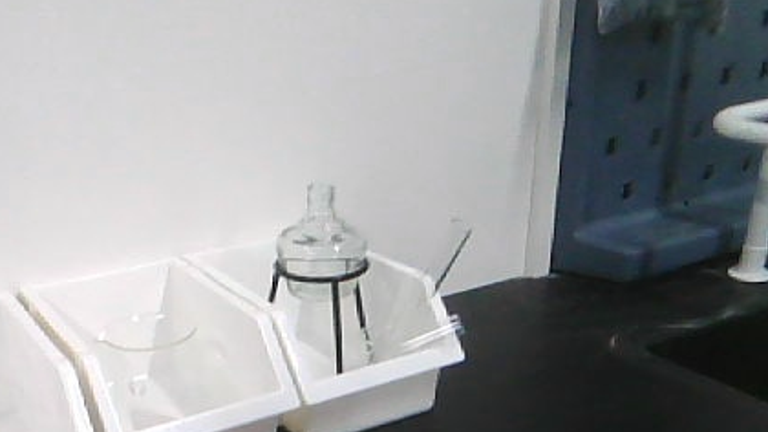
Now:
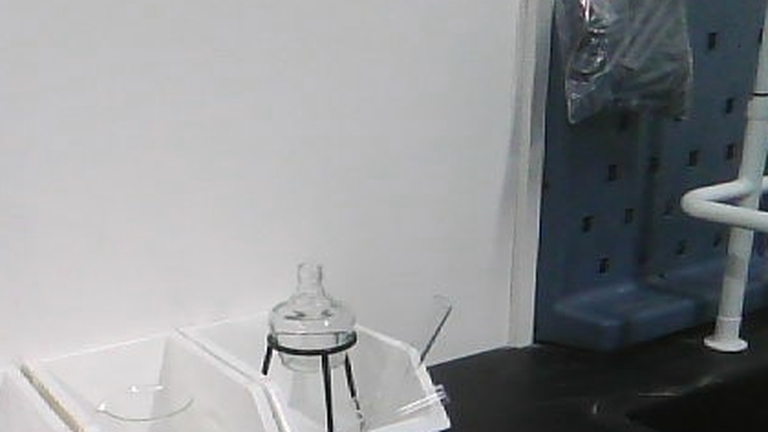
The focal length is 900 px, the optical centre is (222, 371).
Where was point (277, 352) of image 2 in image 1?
[284, 279]
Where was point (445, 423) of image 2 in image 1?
[458, 356]
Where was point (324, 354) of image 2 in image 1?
[334, 281]
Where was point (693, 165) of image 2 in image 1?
[726, 83]
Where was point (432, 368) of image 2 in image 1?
[447, 298]
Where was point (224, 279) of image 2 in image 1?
[229, 202]
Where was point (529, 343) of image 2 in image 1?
[546, 272]
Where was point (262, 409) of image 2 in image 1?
[268, 339]
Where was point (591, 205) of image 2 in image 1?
[617, 126]
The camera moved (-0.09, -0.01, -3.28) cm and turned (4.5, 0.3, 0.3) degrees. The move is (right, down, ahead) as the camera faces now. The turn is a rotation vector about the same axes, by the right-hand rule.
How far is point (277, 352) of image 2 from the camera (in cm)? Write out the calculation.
In image 1: (284, 279)
Lens distortion: small
Corrected for the turn = (284, 279) rotated by (-4.5, -0.3, -0.3) degrees = (279, 350)
Shift in x = 279 - 277 = 2 px, too small to triangulate
Depth ~ 81.2 cm
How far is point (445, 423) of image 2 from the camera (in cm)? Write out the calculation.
In image 1: (458, 356)
Lens distortion: small
Corrected for the turn = (458, 356) rotated by (-4.5, -0.3, -0.3) degrees = (453, 426)
Shift in x = 453 - 445 = 8 px, too small to triangulate
Depth ~ 78.0 cm
